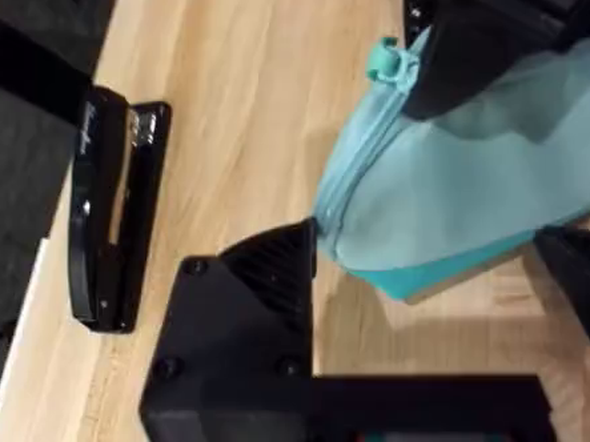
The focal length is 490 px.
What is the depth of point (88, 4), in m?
1.947
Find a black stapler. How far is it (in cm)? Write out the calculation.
Pixel: (109, 209)
Endpoints: (89, 328), (128, 102)
Apparent size = √((128 - 89)² + (328 - 102)²) = 229 px
Physical size ≈ 16.9 cm
Distance from the camera = focal length · physical size / apparent size = 490 · 16.9 / 229 = 36.2 cm
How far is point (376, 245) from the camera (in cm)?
21.1
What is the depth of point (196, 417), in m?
0.120
